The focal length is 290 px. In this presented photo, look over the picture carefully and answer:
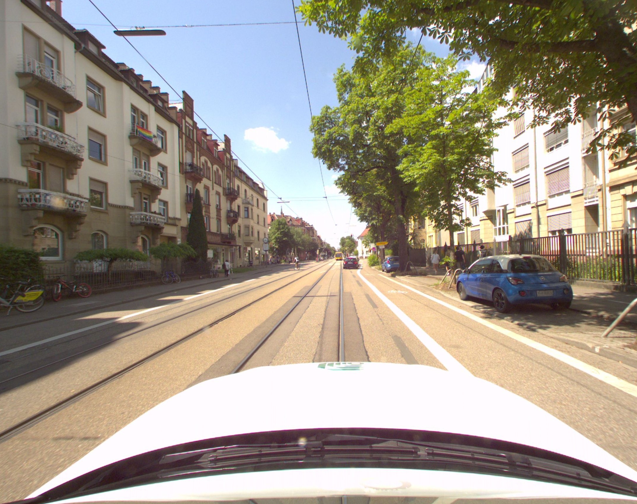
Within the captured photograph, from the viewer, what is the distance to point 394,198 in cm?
2117

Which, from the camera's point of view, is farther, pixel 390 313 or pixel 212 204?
pixel 212 204

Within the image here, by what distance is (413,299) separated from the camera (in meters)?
9.64

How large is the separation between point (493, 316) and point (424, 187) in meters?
7.88

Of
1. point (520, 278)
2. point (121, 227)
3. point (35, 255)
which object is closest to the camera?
point (520, 278)

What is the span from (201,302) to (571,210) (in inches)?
863

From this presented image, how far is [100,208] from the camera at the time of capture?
2199 cm

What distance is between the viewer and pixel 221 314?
26.5 feet

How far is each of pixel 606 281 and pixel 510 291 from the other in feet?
18.0

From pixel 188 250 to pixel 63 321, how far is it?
1500 cm

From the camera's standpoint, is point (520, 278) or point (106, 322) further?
point (106, 322)

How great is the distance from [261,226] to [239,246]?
17211 millimetres

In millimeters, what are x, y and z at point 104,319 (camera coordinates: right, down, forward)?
(-5960, 1873, 8433)

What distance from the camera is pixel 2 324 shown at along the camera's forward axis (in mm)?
8038

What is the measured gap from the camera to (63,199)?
56.9ft

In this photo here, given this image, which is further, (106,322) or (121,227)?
(121,227)

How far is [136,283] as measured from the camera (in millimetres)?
17235

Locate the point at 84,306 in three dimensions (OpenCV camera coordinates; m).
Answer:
(-8.13, 1.90, 10.53)

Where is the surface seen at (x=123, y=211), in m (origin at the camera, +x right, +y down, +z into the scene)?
(-15.18, -3.09, 23.51)

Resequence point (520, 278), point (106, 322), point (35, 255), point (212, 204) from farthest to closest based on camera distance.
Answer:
point (212, 204) → point (35, 255) → point (106, 322) → point (520, 278)

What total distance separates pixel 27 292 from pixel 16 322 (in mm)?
1531

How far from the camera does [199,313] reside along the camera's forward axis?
8450 millimetres

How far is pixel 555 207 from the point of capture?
61.6ft
